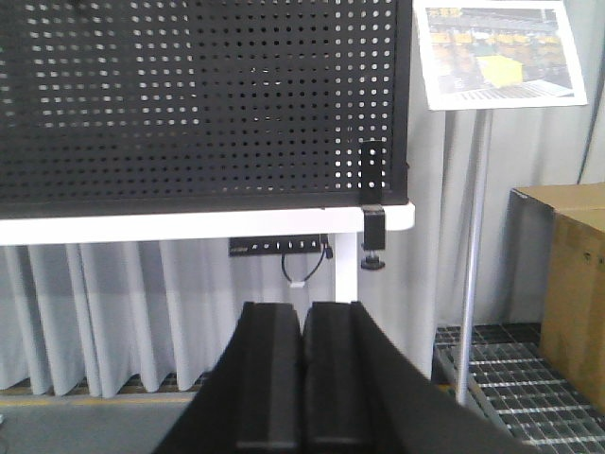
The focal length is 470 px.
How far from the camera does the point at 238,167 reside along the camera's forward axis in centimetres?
65.2

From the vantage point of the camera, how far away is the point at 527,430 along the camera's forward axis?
112.1 centimetres

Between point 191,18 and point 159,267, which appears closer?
point 191,18

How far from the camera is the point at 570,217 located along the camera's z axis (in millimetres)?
1224

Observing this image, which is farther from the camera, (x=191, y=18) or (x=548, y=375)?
(x=548, y=375)

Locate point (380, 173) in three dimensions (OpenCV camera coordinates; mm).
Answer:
(112, -55, 654)

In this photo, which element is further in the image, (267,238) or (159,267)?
(159,267)

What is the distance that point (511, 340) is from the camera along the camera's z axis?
60.77 inches

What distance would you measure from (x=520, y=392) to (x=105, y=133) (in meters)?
1.200

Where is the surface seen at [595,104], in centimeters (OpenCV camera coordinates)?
(90.2, -33.3, 144.1)

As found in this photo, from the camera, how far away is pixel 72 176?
64.8cm

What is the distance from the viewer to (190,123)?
0.633 m

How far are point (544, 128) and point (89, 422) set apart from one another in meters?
1.664

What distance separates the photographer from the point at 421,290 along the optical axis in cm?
146.2

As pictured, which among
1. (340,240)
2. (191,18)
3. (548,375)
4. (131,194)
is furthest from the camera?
(548,375)

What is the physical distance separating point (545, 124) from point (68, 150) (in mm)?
1357

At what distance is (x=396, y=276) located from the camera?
1.484m

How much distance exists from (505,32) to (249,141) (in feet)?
1.709

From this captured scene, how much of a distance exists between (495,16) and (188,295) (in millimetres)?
1126

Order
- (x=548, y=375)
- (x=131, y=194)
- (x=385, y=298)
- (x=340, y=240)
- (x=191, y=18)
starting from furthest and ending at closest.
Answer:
(x=385, y=298), (x=548, y=375), (x=340, y=240), (x=131, y=194), (x=191, y=18)

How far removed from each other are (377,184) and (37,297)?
4.079 ft

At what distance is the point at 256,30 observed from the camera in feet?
1.981

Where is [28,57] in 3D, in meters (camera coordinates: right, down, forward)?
(-0.347, -0.200, 0.605)
